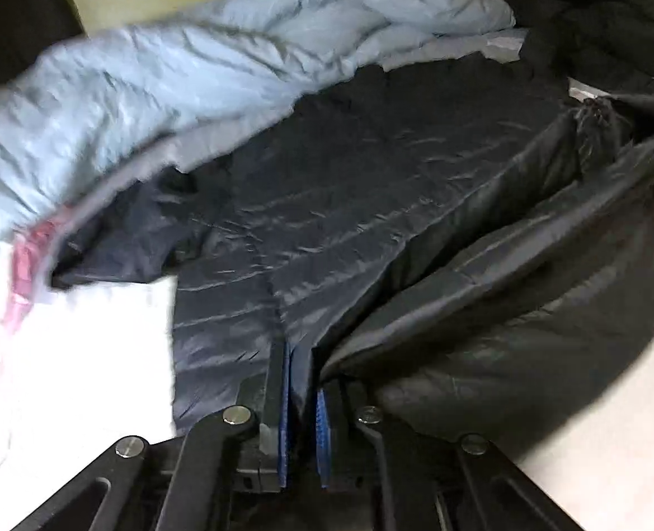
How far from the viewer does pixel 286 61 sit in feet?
1.77

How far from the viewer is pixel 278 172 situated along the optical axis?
1.287 feet

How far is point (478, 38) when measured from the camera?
0.63 meters

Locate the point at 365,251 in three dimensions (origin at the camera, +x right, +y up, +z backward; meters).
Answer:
(0.030, 0.011, -0.265)

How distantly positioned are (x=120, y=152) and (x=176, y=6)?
53.0cm

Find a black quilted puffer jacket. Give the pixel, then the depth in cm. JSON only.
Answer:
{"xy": [378, 199], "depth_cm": 30.9}

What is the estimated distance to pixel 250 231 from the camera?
0.33 meters

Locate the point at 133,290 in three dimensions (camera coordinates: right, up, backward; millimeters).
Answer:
(-216, -29, -340)

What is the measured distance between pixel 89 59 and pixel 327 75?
0.49 meters

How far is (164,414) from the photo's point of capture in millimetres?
223

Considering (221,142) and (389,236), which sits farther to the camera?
(221,142)

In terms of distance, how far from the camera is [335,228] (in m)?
0.30

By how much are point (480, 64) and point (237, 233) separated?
45.9 centimetres

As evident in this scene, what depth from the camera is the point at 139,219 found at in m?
0.36

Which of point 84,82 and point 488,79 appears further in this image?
point 84,82

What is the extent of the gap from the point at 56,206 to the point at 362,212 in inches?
22.84

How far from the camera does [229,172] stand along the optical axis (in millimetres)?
426
